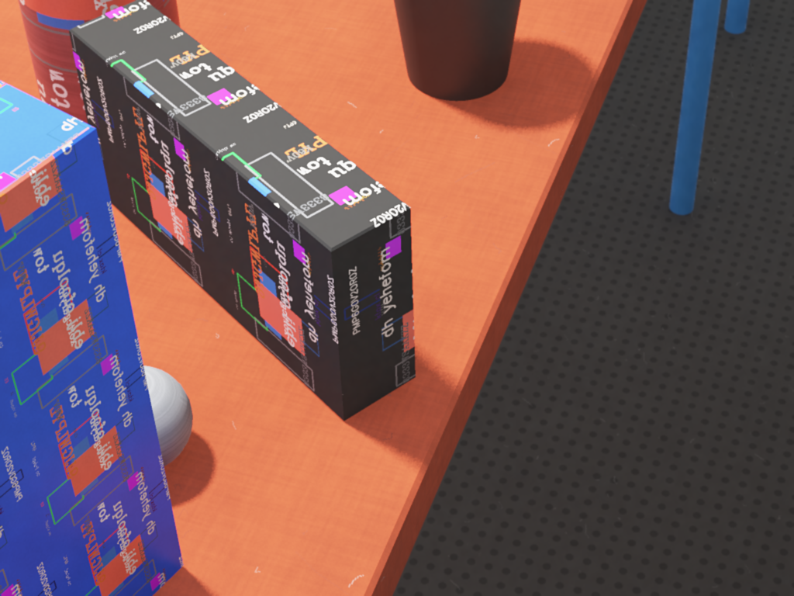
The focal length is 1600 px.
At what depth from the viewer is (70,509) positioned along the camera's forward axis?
49.6 centimetres

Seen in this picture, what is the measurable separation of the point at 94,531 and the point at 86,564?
0.48 inches

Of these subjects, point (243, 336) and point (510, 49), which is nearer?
point (243, 336)

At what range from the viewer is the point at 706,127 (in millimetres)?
1979

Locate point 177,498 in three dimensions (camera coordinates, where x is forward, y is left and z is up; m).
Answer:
(0.591, 0.081, -0.074)

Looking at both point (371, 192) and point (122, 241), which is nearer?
point (371, 192)

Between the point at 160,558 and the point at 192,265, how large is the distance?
154 mm

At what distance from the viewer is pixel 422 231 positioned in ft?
2.276

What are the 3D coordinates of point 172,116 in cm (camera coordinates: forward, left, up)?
(61.1, 8.6, 6.9)

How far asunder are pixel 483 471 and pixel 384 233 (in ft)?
3.444

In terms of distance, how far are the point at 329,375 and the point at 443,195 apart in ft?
0.449

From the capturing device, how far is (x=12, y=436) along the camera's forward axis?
457 mm

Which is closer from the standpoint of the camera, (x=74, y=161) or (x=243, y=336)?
(x=74, y=161)

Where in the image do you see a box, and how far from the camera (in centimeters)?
[252, 206], 58.9 centimeters

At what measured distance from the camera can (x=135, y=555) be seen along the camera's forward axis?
1.767 feet

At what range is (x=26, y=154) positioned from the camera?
0.423 metres

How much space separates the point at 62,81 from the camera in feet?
2.389

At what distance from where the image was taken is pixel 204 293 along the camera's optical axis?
26.36 inches
